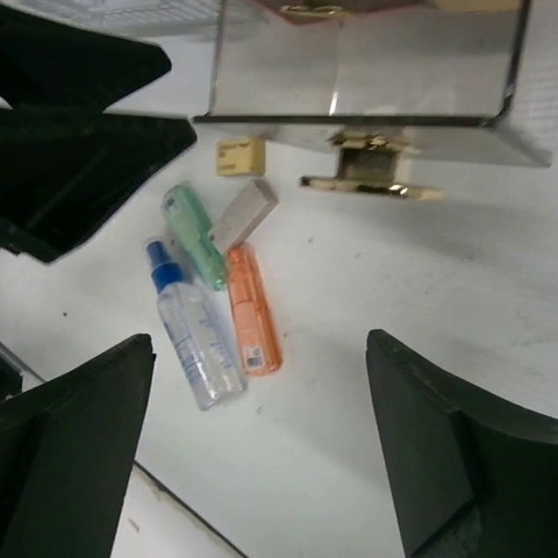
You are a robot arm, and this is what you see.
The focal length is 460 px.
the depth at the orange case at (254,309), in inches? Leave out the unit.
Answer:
11.7
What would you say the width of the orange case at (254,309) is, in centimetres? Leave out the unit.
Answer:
2.5
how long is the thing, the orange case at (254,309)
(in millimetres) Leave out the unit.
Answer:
86
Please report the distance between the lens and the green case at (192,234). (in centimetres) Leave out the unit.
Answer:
32.5
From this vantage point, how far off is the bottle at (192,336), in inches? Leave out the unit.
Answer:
12.4
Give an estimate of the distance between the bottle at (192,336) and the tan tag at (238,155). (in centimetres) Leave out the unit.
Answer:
12.5
